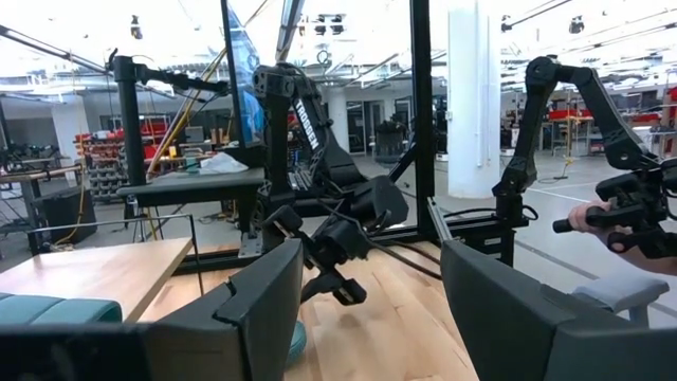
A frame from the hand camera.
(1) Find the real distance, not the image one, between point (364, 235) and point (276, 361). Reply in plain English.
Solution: Roughly 39.6 cm.
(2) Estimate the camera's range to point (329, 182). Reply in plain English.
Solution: That's 52.2 cm.
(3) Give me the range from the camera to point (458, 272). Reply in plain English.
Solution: Maybe 9.3 cm.
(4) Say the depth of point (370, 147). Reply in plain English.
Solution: It's roughly 437.3 cm from the lens.
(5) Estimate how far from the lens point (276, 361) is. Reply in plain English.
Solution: Roughly 7.9 cm.
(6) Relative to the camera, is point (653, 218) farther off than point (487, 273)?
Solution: Yes
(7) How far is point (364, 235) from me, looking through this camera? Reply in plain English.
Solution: Maybe 47.2 cm.
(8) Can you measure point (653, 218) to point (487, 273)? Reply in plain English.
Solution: Looks like 58.5 cm.
